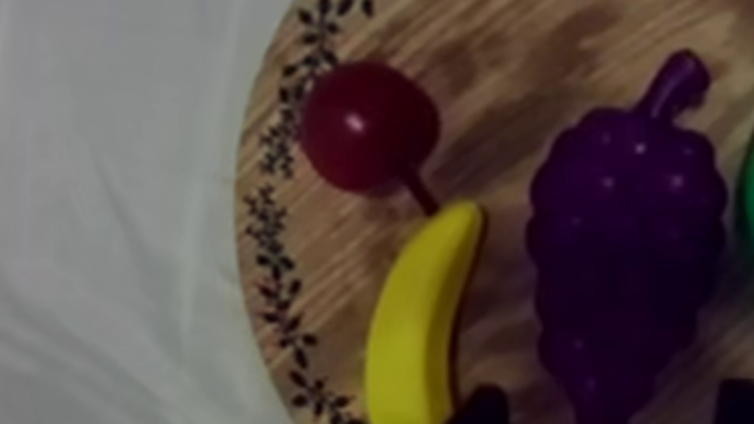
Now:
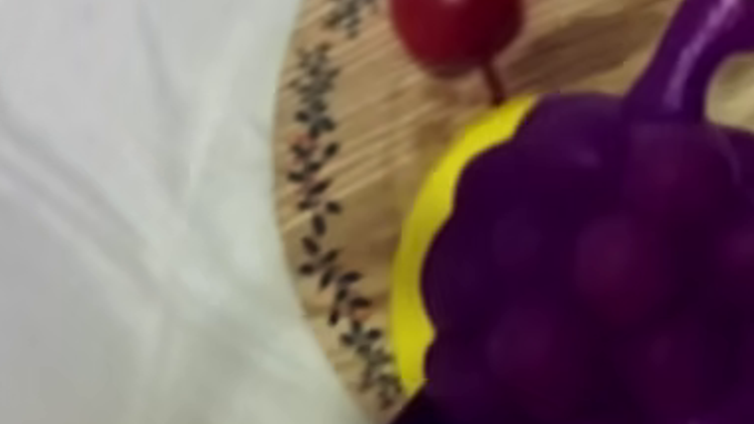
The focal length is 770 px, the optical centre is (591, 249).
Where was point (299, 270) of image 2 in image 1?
[294, 402]
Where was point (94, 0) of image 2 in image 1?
[62, 182]
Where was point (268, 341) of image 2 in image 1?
out of view
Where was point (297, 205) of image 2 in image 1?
[278, 343]
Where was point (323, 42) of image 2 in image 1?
[265, 185]
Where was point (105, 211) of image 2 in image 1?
[117, 374]
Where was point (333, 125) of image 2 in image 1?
[291, 264]
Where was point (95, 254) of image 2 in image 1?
[118, 415]
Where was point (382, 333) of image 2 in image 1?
out of view
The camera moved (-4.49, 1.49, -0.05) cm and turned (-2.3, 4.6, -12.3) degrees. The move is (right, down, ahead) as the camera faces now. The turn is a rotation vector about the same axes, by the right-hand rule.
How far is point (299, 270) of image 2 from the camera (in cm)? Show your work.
Match in image 1: (294, 402)
Lens distortion: too large to triangulate
Estimated depth ≈ 31.8 cm
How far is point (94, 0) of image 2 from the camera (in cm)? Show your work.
Match in image 1: (62, 182)
Lens distortion: too large to triangulate
Estimated depth ≈ 32.8 cm
